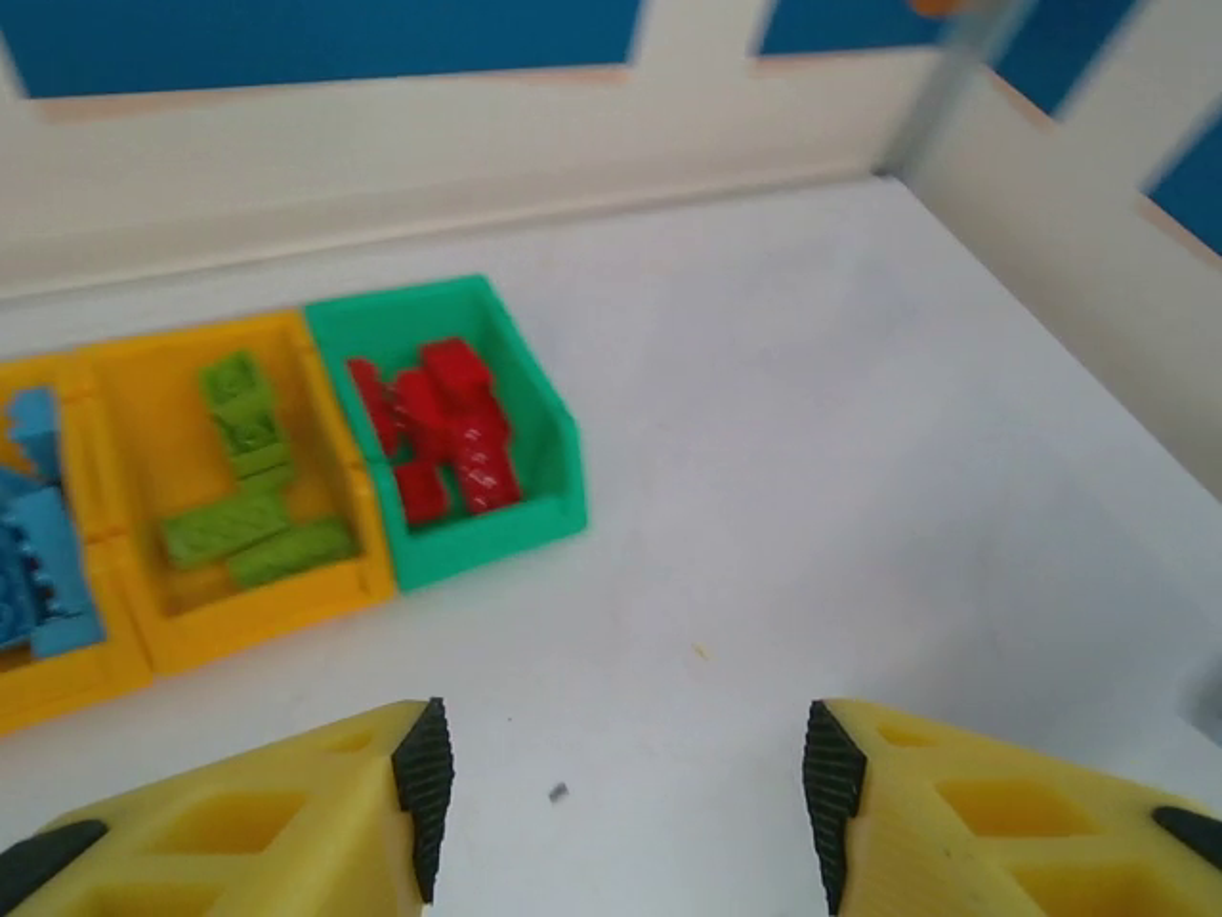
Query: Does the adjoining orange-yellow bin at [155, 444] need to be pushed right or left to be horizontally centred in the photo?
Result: right
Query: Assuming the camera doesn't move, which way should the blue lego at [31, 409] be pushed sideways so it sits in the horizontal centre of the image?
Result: right
